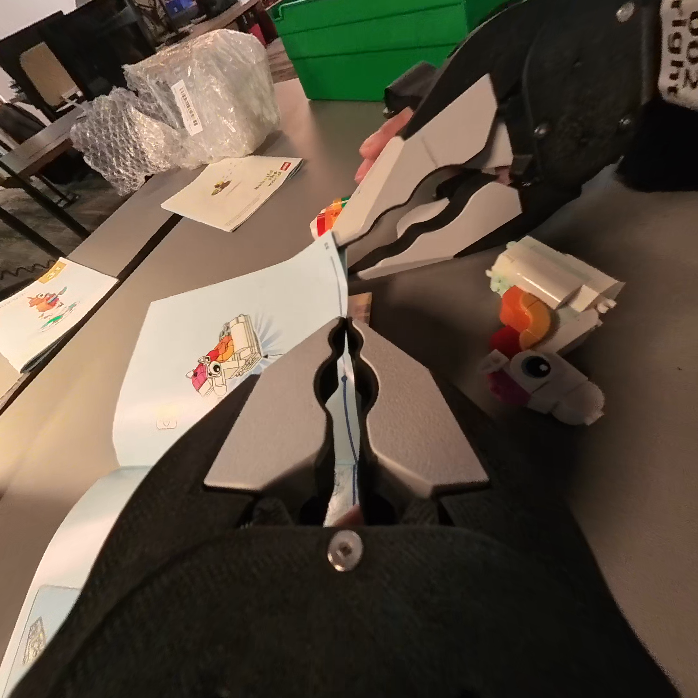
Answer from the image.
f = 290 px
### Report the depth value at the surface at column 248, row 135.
0.372 m.

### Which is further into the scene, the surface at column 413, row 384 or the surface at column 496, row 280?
The surface at column 496, row 280.

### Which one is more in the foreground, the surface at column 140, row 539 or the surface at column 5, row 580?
The surface at column 140, row 539.

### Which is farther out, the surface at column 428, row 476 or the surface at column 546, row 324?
The surface at column 546, row 324.

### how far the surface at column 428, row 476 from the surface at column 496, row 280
0.140 m.

